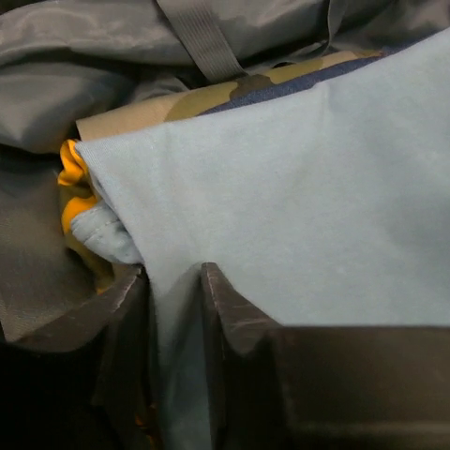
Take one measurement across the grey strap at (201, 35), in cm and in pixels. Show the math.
True size: about 2.4 cm
Edge pixels: (184, 46), (218, 26)
Apparent size = sqrt((218 - 184)^2 + (46 - 26)^2) = 39 px
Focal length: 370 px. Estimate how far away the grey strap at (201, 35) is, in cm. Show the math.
Depth = focal length * true size / apparent size = 370 * 2.4 / 39 = 22.8 cm
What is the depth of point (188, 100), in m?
0.233
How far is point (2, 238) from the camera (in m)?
0.151
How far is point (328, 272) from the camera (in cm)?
16.8
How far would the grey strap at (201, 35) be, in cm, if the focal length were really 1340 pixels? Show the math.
Depth = focal length * true size / apparent size = 1340 * 2.4 / 39 = 82.5 cm
